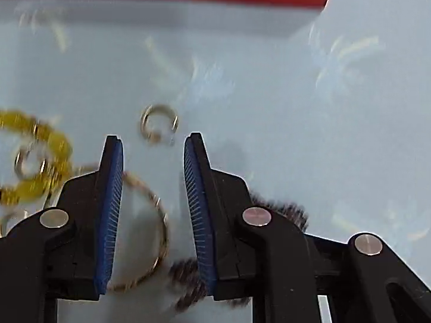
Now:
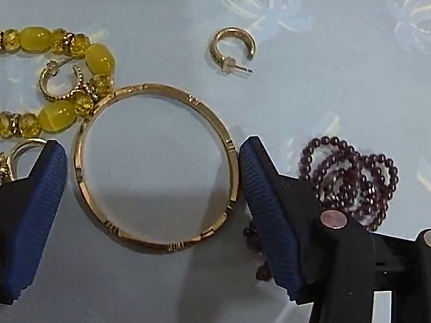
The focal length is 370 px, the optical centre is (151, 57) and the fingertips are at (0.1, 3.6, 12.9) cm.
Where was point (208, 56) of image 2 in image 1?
[139, 133]
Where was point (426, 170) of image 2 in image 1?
[344, 211]
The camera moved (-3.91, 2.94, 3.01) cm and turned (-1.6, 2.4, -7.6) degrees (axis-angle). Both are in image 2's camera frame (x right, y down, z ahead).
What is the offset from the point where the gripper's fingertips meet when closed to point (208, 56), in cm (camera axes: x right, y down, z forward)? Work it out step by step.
Match in image 1: (139, 133)
Lens distortion: small
Without the rotation = (139, 133) rotated by (1.6, -2.4, 7.6) degrees = (114, 119)
Shift in x = 114 − 208 = -94 px
Pixels from centre = 114 − 151 = -37 px
Depth = (focal length × move right − pixels from centre × move ahead) ÷ shift = (370 × (-3.91) − (-37) × 3.01) ÷ (-94) = (-1446.7 − (-111.37)) ÷ (-94) = -1335.33 ÷ (-94) = 14.2 cm
Right of the camera = (x − centre x) × depth ÷ focal length = (208 − 151) × 14.2 ÷ 370 = 2.2 cm
Down from the camera = (y − centre y) × depth ÷ focal length = (56 − 57) × 14.2 ÷ 370 = 0.0 cm
From the fingertips = (right, down, depth) − fingertips = (2.2, 0.0, 14.2) − (0.1, 3.6, 12.9) = (2.1, -3.6, 1.3) cm
Would the fingertips close on that exact spot? no
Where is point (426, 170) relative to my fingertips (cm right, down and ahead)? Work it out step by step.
Match in image 1: (344, 211)
Lens distortion: too large to triangulate
Depth by eye ≈ 11.1 cm
Right of the camera ≈ 10.8 cm
Down from the camera ≈ 4.4 cm
From the fingertips = (right, down, depth) − fingertips = (10.8, 4.4, 11.1) − (0.1, 3.6, 12.9) = (10.7, 0.8, -1.8) cm
Would the fingertips close on that exact spot? no
